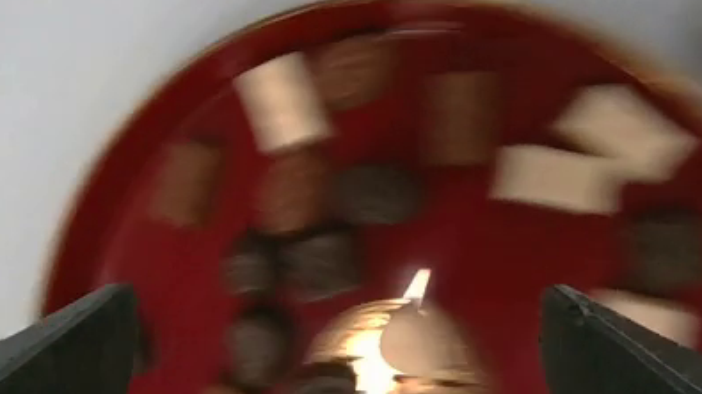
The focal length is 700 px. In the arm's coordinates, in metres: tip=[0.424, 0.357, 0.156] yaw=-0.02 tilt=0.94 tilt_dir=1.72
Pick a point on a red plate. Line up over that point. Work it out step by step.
Red plate: at (493, 256)
Where the gripper would land: (415, 268)
Error right in the image ≈ 0.030 m
Error up in the image ≈ 0.005 m
Image right, in the arm's axes = (cos(yaw), sin(yaw)) = (cos(-0.02), sin(-0.02)) = (1.000, -0.020)
Image up, in the arm's axes = (-sin(yaw), cos(yaw)) = (0.020, 1.000)
Move = error right × image right + error up × image up = 0.030 × (1.000, -0.020) + 0.005 × (0.020, 1.000) = (0.030, 0.004) m
Goal = tip + move = (0.424, 0.357) + (0.030, 0.004) = (0.454, 0.361) m
Distance to move = √(0.030² + 0.004²) = 0.030 m
Lined up before the move (within 0.02 m)? 0.030 ≥ 0.02, so no
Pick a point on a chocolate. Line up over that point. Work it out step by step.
Chocolate: at (370, 194)
Where the gripper would land: (415, 268)
Error right in the image ≈ -0.016 m
Error up in the image ≈ 0.029 m
Image right, in the arm's axes = (cos(yaw), sin(yaw)) = (cos(-0.02), sin(-0.02)) = (1.000, -0.020)
Image up, in the arm's axes = (-sin(yaw), cos(yaw)) = (0.020, 1.000)
Move = error right × image right + error up × image up = -0.016 × (1.000, -0.020) + 0.029 × (0.020, 1.000) = (-0.015, 0.029) m
Goal = tip + move = (0.424, 0.357) + (-0.015, 0.029) = (0.409, 0.386) m
Distance to move = √((-0.015)² + 0.029²) = 0.033 m
Lined up before the move (within 0.02 m)? 0.033 ≥ 0.02, so no
